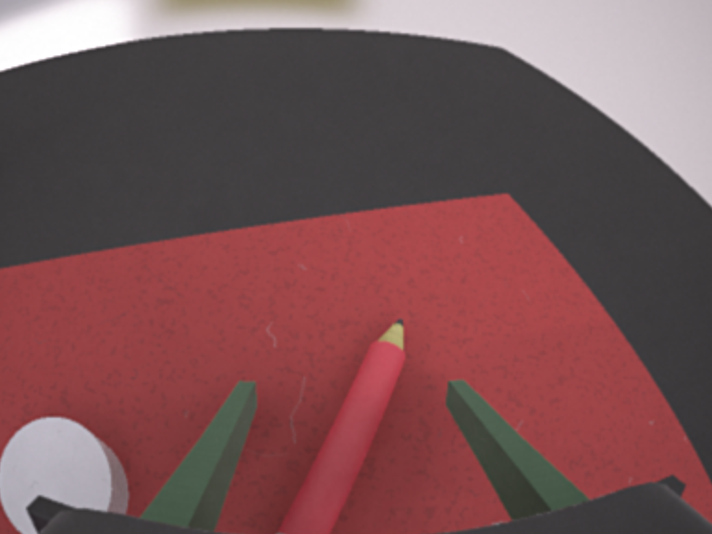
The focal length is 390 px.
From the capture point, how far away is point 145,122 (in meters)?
1.968

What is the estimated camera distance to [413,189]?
186.7cm

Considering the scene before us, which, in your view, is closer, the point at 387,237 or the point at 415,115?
the point at 387,237

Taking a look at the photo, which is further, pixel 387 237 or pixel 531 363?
pixel 387 237

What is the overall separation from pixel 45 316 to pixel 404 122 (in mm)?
2468

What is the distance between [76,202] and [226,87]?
142.1 centimetres

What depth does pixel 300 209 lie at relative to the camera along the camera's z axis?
5.355 feet

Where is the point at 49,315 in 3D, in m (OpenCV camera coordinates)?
(-0.144, 0.025, 0.142)

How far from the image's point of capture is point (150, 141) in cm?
184.0

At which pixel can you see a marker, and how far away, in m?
(346, 442), 0.121 m

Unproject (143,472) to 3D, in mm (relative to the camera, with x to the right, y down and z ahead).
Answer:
(-74, 75, 111)

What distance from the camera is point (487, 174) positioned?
2.098m

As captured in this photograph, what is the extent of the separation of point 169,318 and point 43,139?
100.49 inches

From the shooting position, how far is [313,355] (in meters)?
0.158

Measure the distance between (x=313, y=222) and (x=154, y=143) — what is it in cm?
204.3

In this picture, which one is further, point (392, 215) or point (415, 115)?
point (415, 115)

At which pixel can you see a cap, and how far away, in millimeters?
[60, 472], 89 millimeters

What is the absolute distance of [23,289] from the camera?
0.146 m

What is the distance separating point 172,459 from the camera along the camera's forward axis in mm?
117
